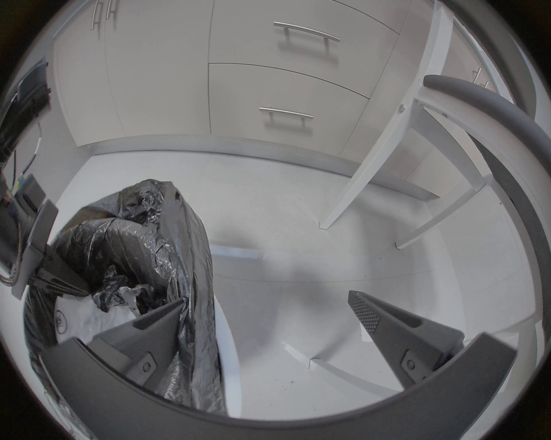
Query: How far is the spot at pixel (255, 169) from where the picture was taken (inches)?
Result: It's roughly 21.0in from the lens.
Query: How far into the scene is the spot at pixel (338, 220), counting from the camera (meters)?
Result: Around 0.476m.
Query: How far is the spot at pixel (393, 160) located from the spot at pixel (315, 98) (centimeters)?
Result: Somewhere around 40.3cm.
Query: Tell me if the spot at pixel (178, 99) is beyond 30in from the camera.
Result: Nope
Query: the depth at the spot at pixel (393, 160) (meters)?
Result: That's 0.478m.
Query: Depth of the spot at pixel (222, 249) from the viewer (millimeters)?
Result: About 352mm from the camera.
